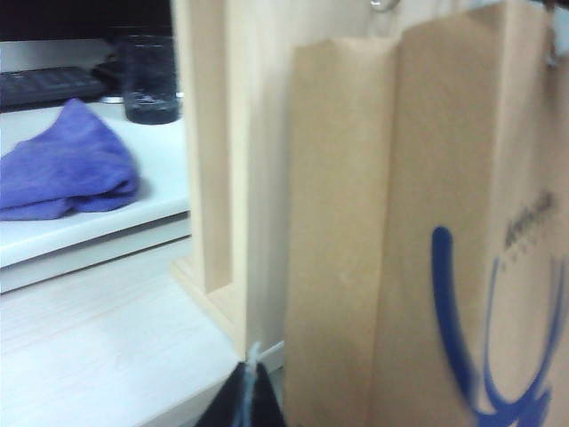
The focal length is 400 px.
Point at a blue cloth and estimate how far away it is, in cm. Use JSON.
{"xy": [76, 166], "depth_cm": 33.2}
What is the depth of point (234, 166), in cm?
23.1
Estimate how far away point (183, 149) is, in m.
0.472
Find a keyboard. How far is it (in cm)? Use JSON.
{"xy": [48, 84], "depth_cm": 54.3}
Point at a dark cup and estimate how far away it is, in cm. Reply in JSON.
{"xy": [147, 55], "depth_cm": 49.4}
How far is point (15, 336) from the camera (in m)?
0.295
